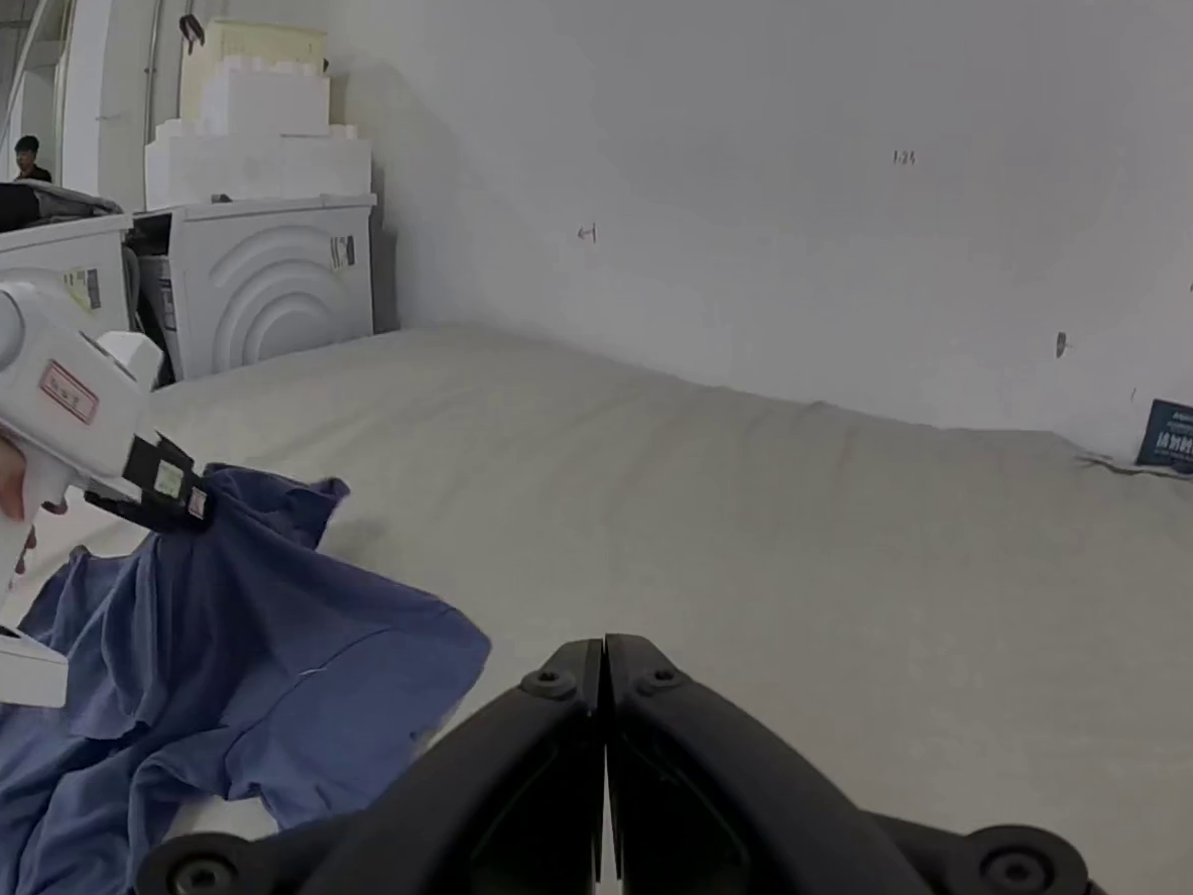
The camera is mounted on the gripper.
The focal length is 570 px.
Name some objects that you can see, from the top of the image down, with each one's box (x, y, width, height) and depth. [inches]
- white foam block: [201, 60, 128, 78], 38.7 in
- white foam block: [145, 134, 227, 74], 37.3 in
- white washing machine: [139, 195, 235, 185], 40.6 in

